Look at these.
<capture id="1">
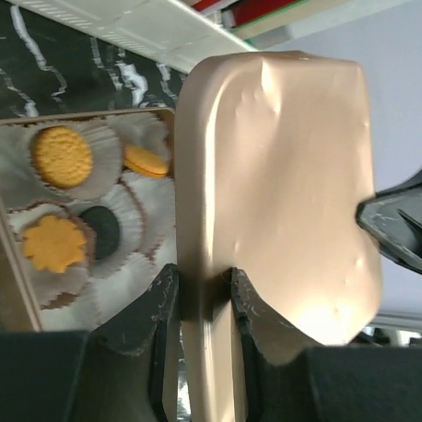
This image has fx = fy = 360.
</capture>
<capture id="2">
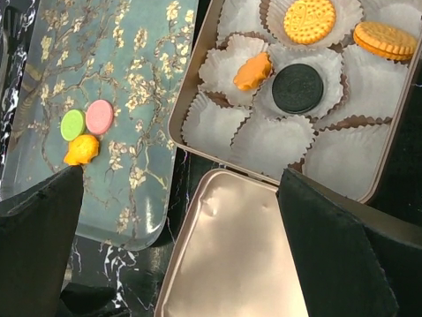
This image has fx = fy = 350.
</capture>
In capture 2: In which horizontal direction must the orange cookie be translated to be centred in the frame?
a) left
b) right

a

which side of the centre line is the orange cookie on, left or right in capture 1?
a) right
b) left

b

